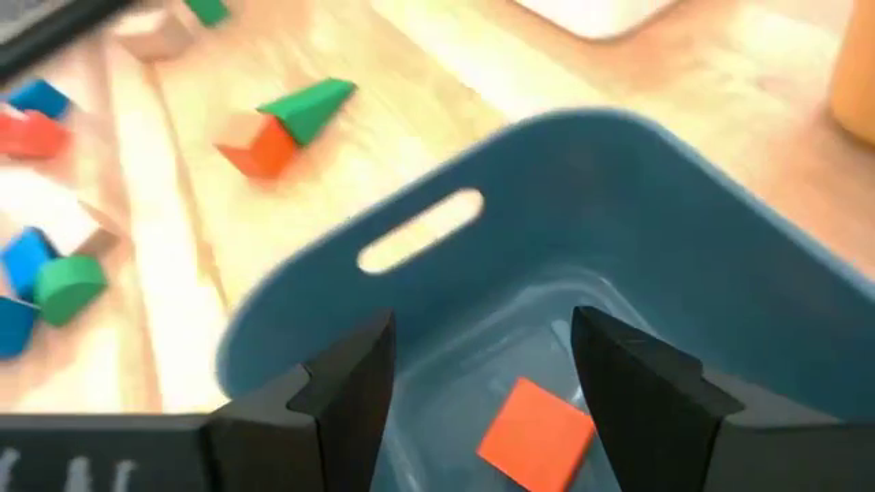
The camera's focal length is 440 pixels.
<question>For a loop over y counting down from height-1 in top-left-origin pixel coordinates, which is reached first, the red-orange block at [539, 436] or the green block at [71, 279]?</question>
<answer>the red-orange block</answer>
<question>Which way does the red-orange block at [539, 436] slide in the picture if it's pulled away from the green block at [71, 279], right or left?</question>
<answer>right</answer>
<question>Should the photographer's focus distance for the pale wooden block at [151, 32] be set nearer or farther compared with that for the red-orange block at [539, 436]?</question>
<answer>farther</answer>
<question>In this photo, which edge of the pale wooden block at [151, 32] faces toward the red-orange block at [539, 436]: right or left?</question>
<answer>right</answer>
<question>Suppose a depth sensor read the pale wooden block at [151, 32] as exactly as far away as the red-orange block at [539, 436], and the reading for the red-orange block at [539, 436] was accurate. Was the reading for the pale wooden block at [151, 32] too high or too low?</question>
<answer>too low</answer>
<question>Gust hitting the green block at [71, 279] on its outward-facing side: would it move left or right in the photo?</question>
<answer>right</answer>
